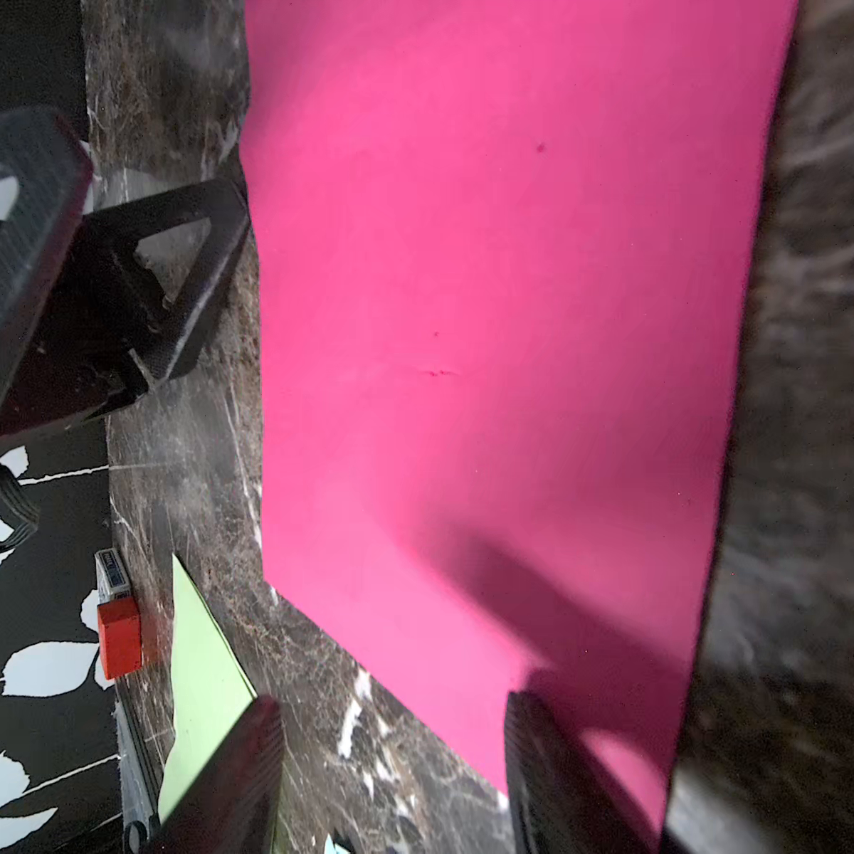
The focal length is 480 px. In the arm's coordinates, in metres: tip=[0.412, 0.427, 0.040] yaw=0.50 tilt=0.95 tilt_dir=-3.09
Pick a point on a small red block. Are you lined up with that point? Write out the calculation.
Small red block: at (117, 615)
Going straight down, the gripper lands at: (463, 673)
Gap right in the picture ~ -0.389 m
Gap up in the picture ~ -0.127 m (measured parallel to the ground, though from here the point appears above the landing spot)
Picture right, in the arm's axes = (cos(yaw), sin(yaw)) = (cos(0.50), sin(0.50)) = (0.878, 0.479)
Picture up, in the arm's axes = (-sin(yaw), cos(yaw)) = (-0.479, 0.878)
Move = gap right * picture right + gap up * picture up = -0.389 * (0.878, 0.479) + (-0.127) * (-0.479, 0.878) = (-0.281, -0.298) m
New position = tip + move = (0.412, 0.427) + (-0.281, -0.298) = (0.131, 0.129) m
Length of the move = sqrt((-0.281)**2 + (-0.298)**2) = 0.410 m
Lined up (within 0.02 m)? 0.410 >= 0.02, so no
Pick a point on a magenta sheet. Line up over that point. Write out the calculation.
Magenta sheet: at (505, 161)
Going straight down, the gripper lands at: (463, 673)
Gap right in the picture ~ 0.012 m
Gap up in the picture ~ 0.097 m
Picture right, in the arm's axes = (cos(yaw), sin(yaw)) = (cos(0.50), sin(0.50)) = (0.878, 0.479)
Picture up, in the arm's axes = (-sin(yaw), cos(yaw)) = (-0.479, 0.878)
Move = gap right * picture right + gap up * picture up = 0.012 * (0.878, 0.479) + 0.097 * (-0.479, 0.878) = (-0.036, 0.091) m
New position = tip + move = (0.412, 0.427) + (-0.036, 0.091) = (0.376, 0.518) m
Length of the move = sqrt((-0.036)**2 + 0.091**2) = 0.098 m
Already lined up (within 0.02 m)? 0.098 >= 0.02, so no
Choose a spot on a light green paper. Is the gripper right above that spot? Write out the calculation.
Light green paper: at (211, 689)
Going straight down, the gripper lands at: (463, 673)
Gap right in the picture ~ -0.182 m
Gap up in the picture ~ -0.093 m
Picture right, in the arm's axes = (cos(yaw), sin(yaw)) = (cos(0.50), sin(0.50)) = (0.878, 0.479)
Picture up, in the arm's axes = (-sin(yaw), cos(yaw)) = (-0.479, 0.878)
Move = gap right * picture right + gap up * picture up = -0.182 * (0.878, 0.479) + (-0.093) * (-0.479, 0.878) = (-0.115, -0.169) m
New position = tip + move = (0.412, 0.427) + (-0.115, -0.169) = (0.297, 0.258) m
Length of the move = sqrt((-0.115)**2 + (-0.169)**2) = 0.204 m
Lined up (within 0.02 m)? 0.204 >= 0.02, so no
